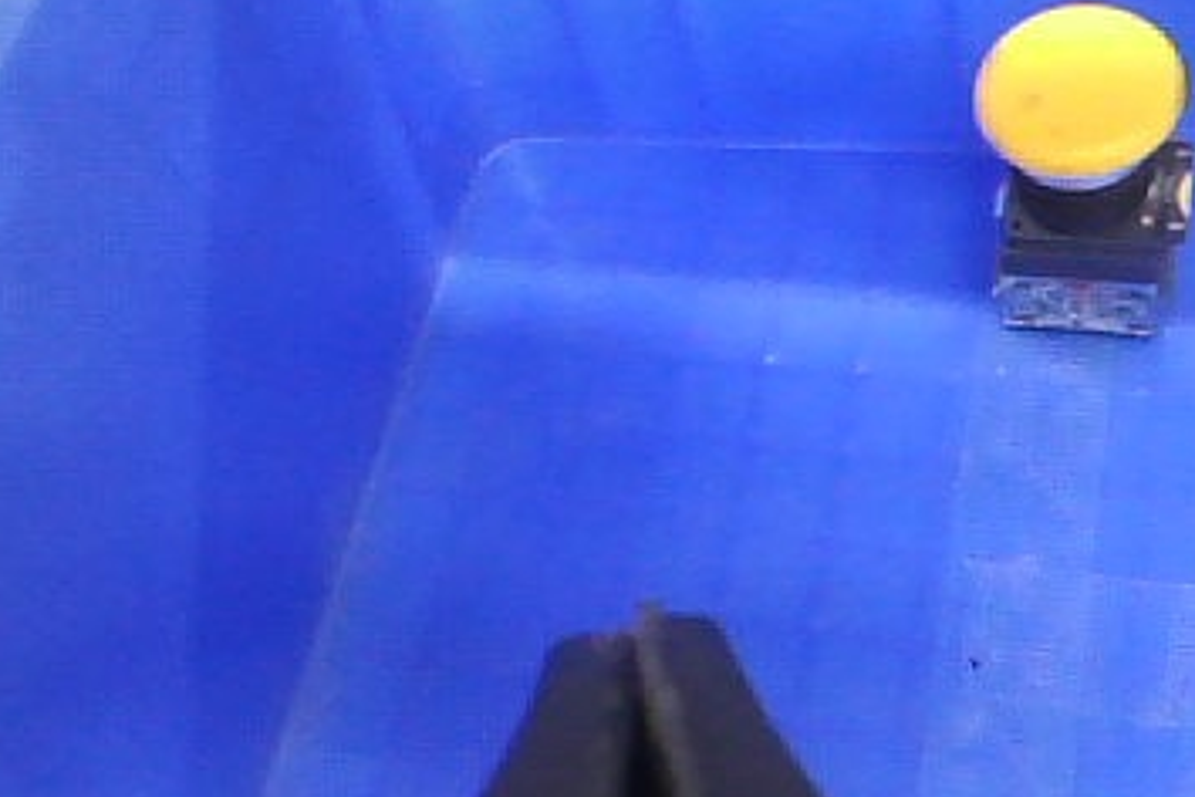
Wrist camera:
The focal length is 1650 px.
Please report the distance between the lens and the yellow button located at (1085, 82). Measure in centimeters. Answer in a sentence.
Relative to the camera, the yellow button located at (1085, 82) sits at a depth of 30.4 cm.

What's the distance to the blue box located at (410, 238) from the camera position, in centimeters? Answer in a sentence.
The range from the camera to the blue box located at (410, 238) is 39.7 cm.

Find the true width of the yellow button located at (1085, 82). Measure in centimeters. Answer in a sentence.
From the image, the width of the yellow button located at (1085, 82) is estimated at 3.7 cm.

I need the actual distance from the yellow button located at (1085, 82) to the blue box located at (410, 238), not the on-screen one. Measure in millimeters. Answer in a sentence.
Taking depth into account, the yellow button located at (1085, 82) and the blue box located at (410, 238) are 167 mm apart.

